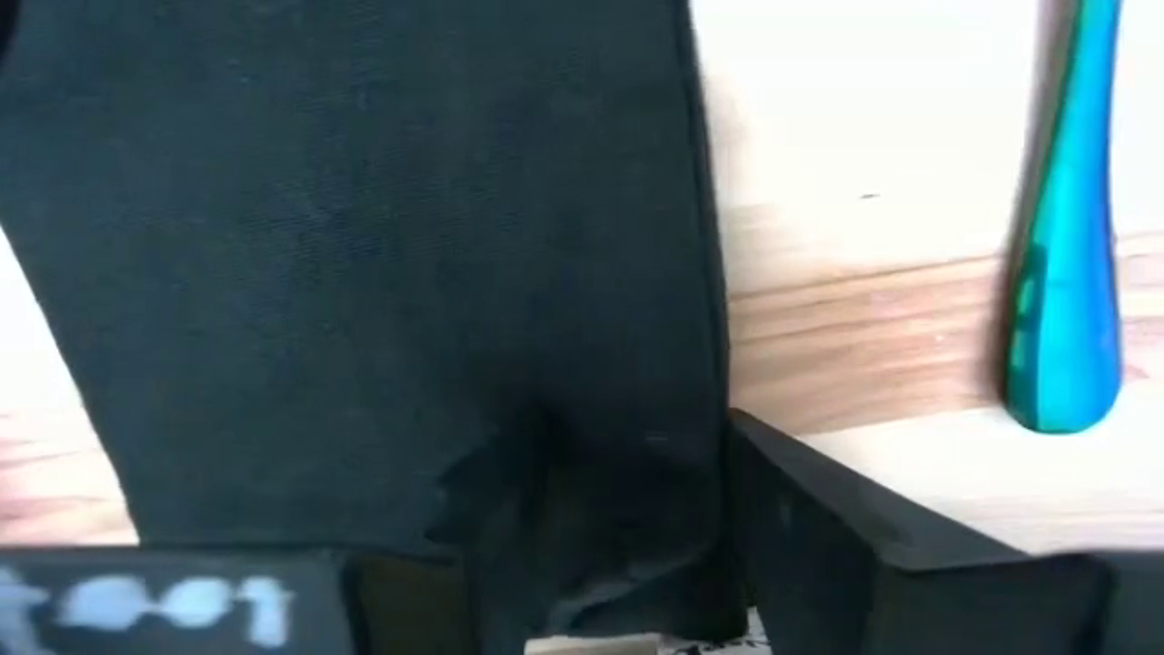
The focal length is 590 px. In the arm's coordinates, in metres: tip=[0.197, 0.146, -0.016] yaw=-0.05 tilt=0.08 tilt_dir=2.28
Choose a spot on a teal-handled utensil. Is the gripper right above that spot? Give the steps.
Teal-handled utensil: pixel (1064, 364)
Spot straight below the gripper: (640, 436)
Error right in the picture: about 0.070 m
Error up in the picture: about 0.018 m
Picture right, in the arm's axes = (cos(yaw), sin(yaw)) = (cos(-0.05), sin(-0.05)) = (0.999, -0.050)
Picture up, in the arm's axes = (-sin(yaw), cos(yaw)) = (0.050, 0.999)
Move = error right * picture right + error up * picture up = 0.070 * (0.999, -0.050) + 0.018 * (0.050, 0.999) = (0.071, 0.014) m
Goal = tip + move = (0.197, 0.146) + (0.071, 0.014) = (0.268, 0.160) m
Distance to move = sqrt(0.071^2 + 0.014^2) = 0.072 m
Lined up (within 0.02 m)? 0.072 >= 0.02, so no
